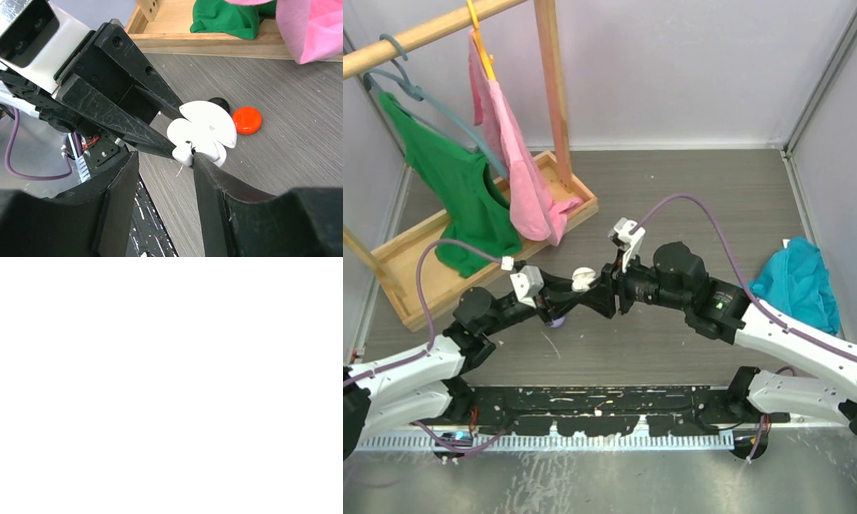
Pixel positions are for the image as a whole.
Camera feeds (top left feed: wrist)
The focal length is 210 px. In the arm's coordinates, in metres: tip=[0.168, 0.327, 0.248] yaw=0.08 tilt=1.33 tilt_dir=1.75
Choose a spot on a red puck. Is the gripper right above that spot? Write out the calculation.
Red puck: pixel (247, 119)
Where the gripper would land: (220, 197)
Gap right in the picture ~ 0.062 m
Gap up in the picture ~ 0.118 m
Picture right, in the arm's axes = (cos(yaw), sin(yaw)) = (cos(0.08), sin(0.08)) = (0.997, 0.080)
Picture up, in the arm's axes = (-sin(yaw), cos(yaw)) = (-0.080, 0.997)
Move = gap right * picture right + gap up * picture up = 0.062 * (0.997, 0.080) + 0.118 * (-0.080, 0.997) = (0.052, 0.123) m
Goal = tip + move = (0.168, 0.327) + (0.052, 0.123) = (0.220, 0.450) m
Distance to move = sqrt(0.052**2 + 0.123**2) = 0.134 m
Lined up (within 0.02 m)? 0.134 >= 0.02, so no
